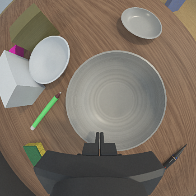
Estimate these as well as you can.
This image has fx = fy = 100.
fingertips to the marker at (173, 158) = 20.8 cm.
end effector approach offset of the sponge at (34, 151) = 3.5 cm.
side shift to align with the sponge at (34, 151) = 16.0 cm to the left.
